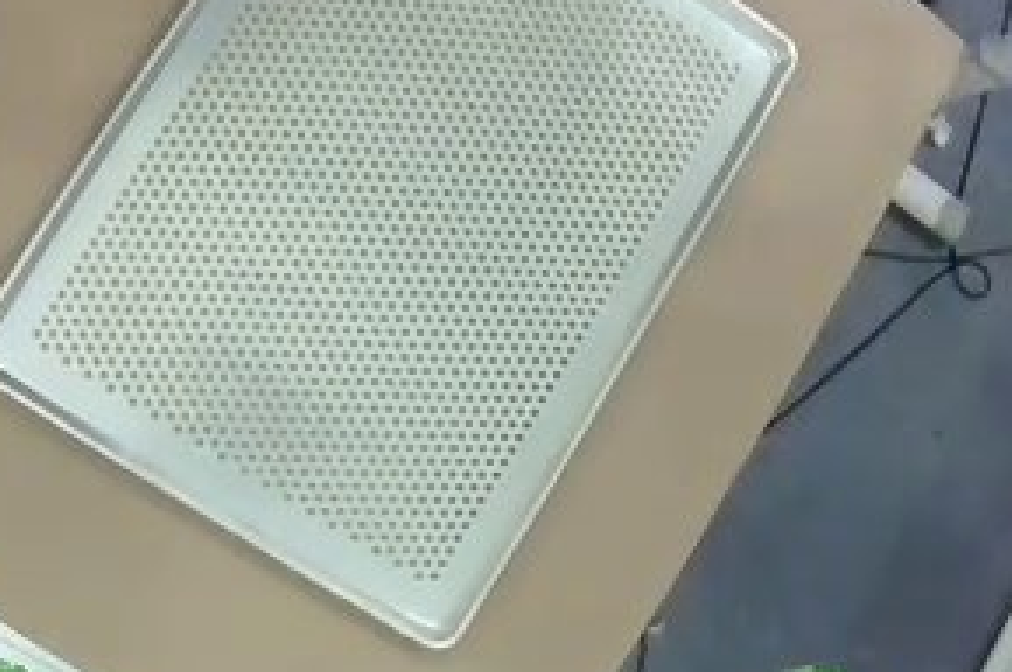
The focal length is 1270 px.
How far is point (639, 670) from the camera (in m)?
1.649
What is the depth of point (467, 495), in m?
0.686
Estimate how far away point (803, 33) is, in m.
0.718
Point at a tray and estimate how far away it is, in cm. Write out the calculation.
Location: (341, 285)
Endpoints: (155, 52), (624, 351)
Apparent size = sqrt((624 - 155)^2 + (351 - 52)^2) = 556 px
True size ≈ 30.5 cm
Depth = focal length * true size / apparent size = 1270 * 30.5 / 556 = 69.7 cm
